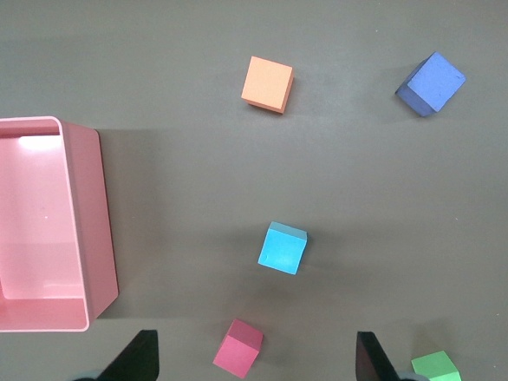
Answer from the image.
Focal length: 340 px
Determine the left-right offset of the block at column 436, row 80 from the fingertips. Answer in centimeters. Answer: right by 22.7
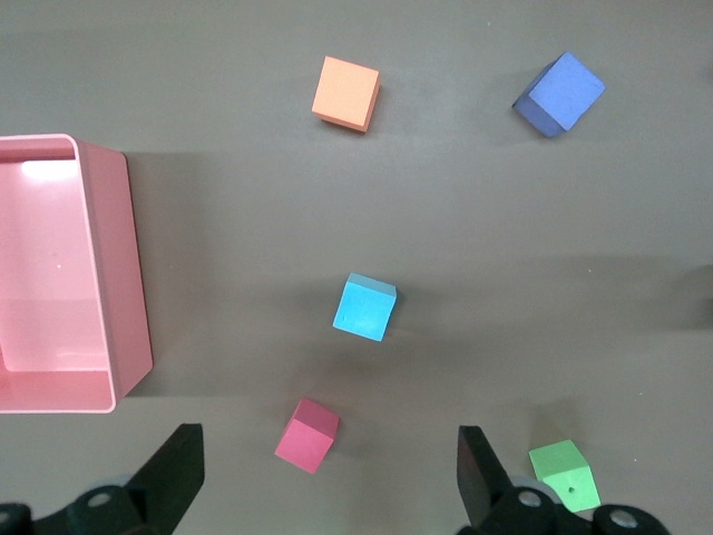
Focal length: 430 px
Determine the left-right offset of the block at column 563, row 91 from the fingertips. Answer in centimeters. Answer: right by 22.6
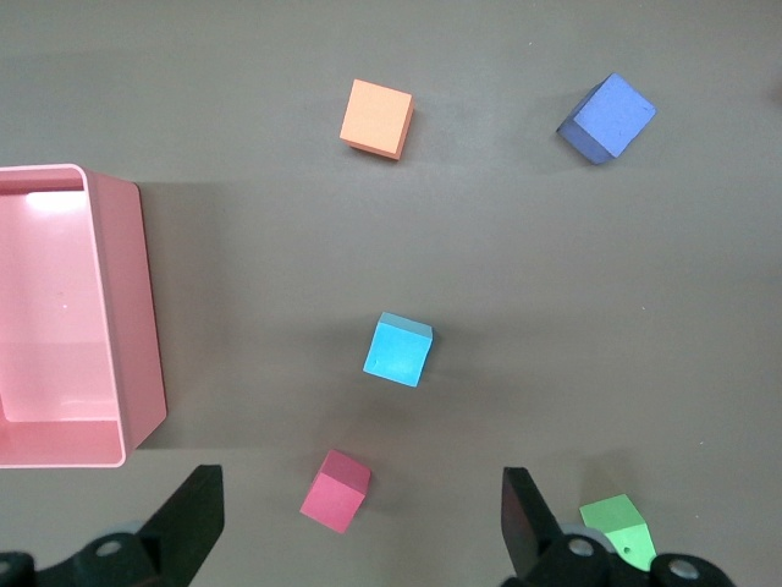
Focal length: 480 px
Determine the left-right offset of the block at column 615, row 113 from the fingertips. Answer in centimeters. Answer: right by 22.6
